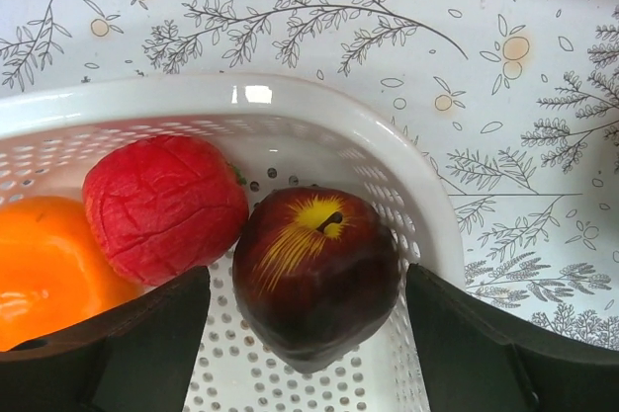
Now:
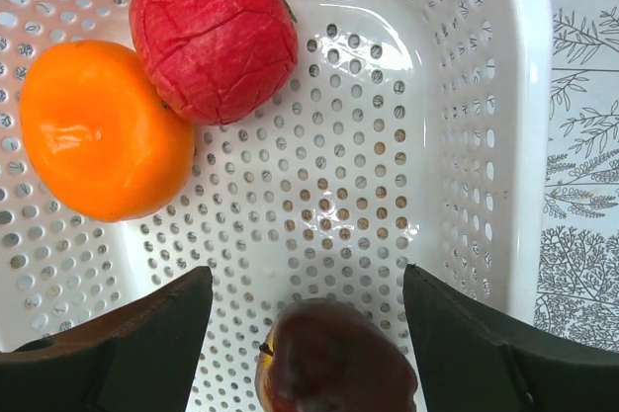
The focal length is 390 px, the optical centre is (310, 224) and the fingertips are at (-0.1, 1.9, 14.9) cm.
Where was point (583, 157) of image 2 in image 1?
[499, 262]
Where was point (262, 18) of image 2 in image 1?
[218, 211]
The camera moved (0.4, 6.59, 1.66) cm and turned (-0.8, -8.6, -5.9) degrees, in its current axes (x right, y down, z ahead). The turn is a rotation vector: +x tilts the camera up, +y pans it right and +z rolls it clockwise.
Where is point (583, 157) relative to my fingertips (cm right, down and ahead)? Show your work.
Same point in image 1: (499, 262)
Lens distortion: small
Corrected for the turn = (499, 262) rotated by (0.8, 8.6, 5.9) degrees = (572, 284)
Disparity in y = 284 - 157 = 127 px
Pixels from centre = 284 - 224 = 60 px
Depth = (focal length * move down - pixels from centre * move ahead) / disparity = (390 * 6.59 - 60 * 1.66) / 127 = (2570.1 - 99.6) / 127 = 2470.5 / 127 = 19.5 cm
Right of the camera ~ 13.9 cm
Down from the camera ~ -3.4 cm
Offset = (right, down, depth) - fingertips = (13.9, -3.4, 19.5) - (-0.1, 1.9, 14.9) = (14.0, -5.3, 4.6) cm
Between the fingers? no
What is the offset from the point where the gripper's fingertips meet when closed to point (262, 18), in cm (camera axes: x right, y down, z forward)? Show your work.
Same point in image 1: (218, 211)
Lens distortion: small
Corrected for the turn = (218, 211) rotated by (0.8, 8.6, 5.9) degrees = (280, 200)
Disparity in y = 200 - 18 = 182 px
Pixels from centre = 200 - 224 = -24 px
Depth = (focal length * move down - pixels from centre * move ahead) / disparity = (390 * 6.59 - (-24) * 1.66) / 182 = (2570.1 - (-39.84)) / 182 = 2609.94 / 182 = 14.3 cm
Right of the camera ~ -1.8 cm
Down from the camera ~ -7.7 cm
Offset = (right, down, depth) - fingertips = (-1.8, -7.7, 14.3) - (-0.1, 1.9, 14.9) = (-1.7, -9.6, -0.6) cm
Between the fingers? no
